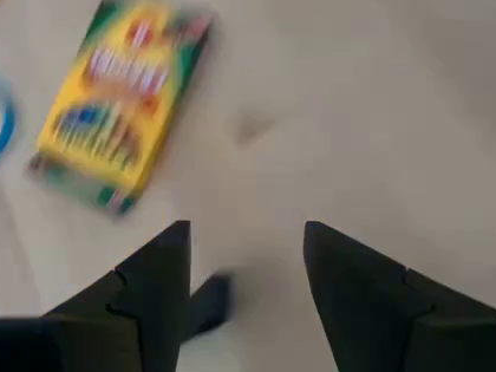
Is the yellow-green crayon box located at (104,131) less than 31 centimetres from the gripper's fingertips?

yes

